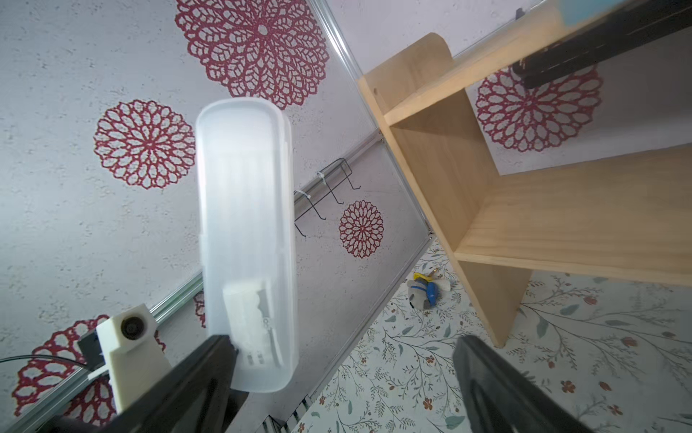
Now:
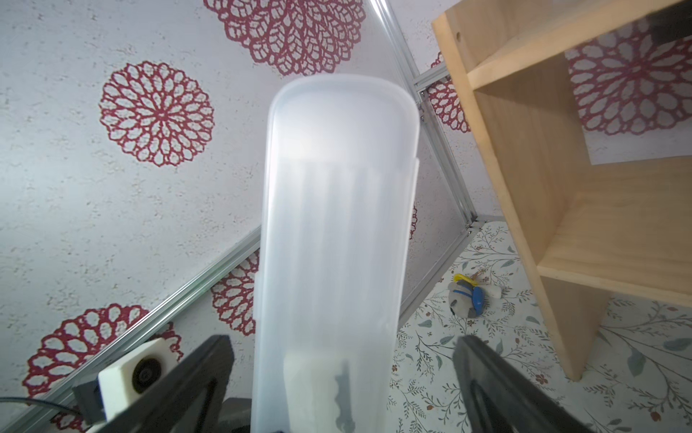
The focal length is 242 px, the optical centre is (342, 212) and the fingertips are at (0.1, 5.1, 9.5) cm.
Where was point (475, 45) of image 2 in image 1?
[389, 95]
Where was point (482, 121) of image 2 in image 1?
[398, 147]
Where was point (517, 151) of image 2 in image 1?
[429, 167]
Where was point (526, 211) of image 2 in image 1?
[441, 211]
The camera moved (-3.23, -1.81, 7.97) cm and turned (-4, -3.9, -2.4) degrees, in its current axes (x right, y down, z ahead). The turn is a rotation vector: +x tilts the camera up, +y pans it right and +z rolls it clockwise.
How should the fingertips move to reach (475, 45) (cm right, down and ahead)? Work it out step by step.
Match in image 1: (389, 95)
Lens distortion: small
With the camera's turn undone = (389, 95) rotated by (4, 3.9, 2.4) degrees = (414, 74)
Disparity in x = 414 - 475 = -61 px
Pixels from centre = 414 - 342 = 72 px
Depth = (focal length × move right - pixels from centre × move ahead) / disparity = (242 × (-3.23) - 72 × 7.97) / (-61) = (-781.66 - 573.84) / (-61) = -1355.5 / (-61) = 22.2 cm
Right of the camera ≈ 12.2 cm
Down from the camera ≈ -14.2 cm
From the fingertips = (right, down, depth) - fingertips = (12.2, -14.2, 22.2) - (0.1, 5.1, 9.5) = (12.1, -19.3, 12.7) cm
Between the fingers? no
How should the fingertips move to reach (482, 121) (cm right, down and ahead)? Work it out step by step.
Match in image 1: (398, 147)
Lens distortion: small
With the camera's turn undone = (398, 147) rotated by (4, 3.9, 2.4) degrees = (420, 130)
Disparity in x = 420 - 482 = -62 px
Pixels from centre = 420 - 342 = 78 px
Depth = (focal length × move right - pixels from centre × move ahead) / disparity = (242 × (-3.23) - 78 × 7.97) / (-62) = (-781.66 - 621.66) / (-62) = -1403.32 / (-62) = 22.6 cm
Right of the camera ≈ 13.1 cm
Down from the camera ≈ -7.9 cm
From the fingertips = (right, down, depth) - fingertips = (13.1, -7.9, 22.6) - (0.1, 5.1, 9.5) = (13.0, -13.0, 13.1) cm
Between the fingers? no
